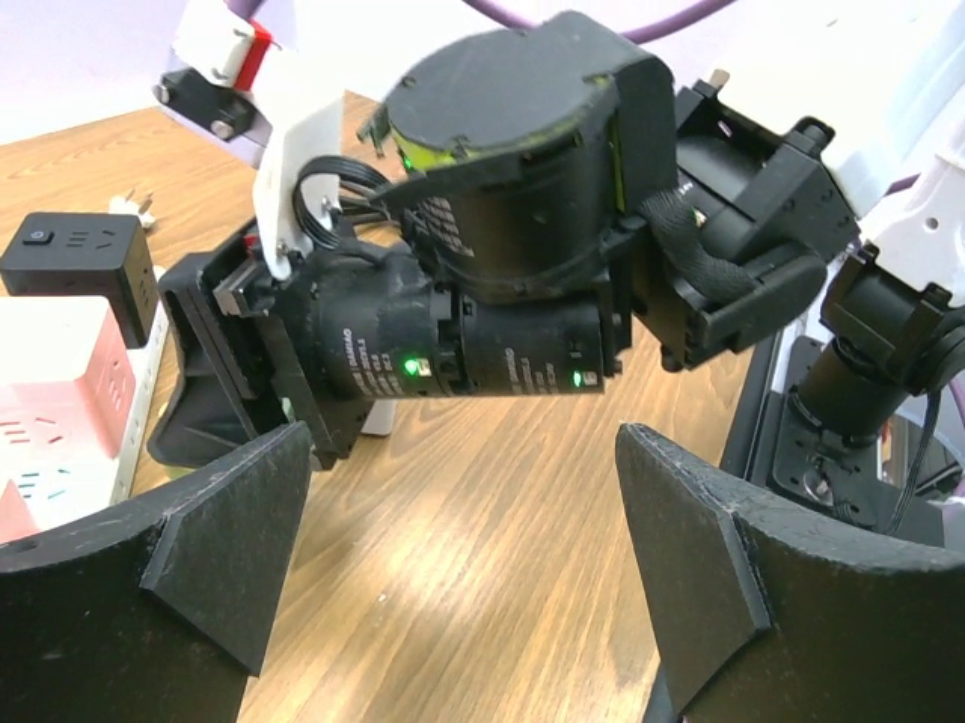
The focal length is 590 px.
Q: Cropping slivers off the image's upper edge, which object is lost sooner, the white power strip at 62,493 or the pink cube at 65,365?
A: the pink cube
Q: If the image is covered over from the top downward, is the pink cube at 65,365 hidden before the white power strip?
A: yes
Q: Hit the pink cube at 65,365 from its left side, as seen in the image: would it move toward the picture's middle?
A: yes
Q: Suppose the pink cube at 65,365 moved straight down the image without any sideways drift. Would it end up in the left half of the frame?
A: yes
Q: If you stood opposite the camera facing the lens, which side is the white power strip on, right or left?
A: right
Q: In an image editor, if I drag the gripper horizontally until it overlaps the white power strip, which direction, right or left, do I drag?
A: left
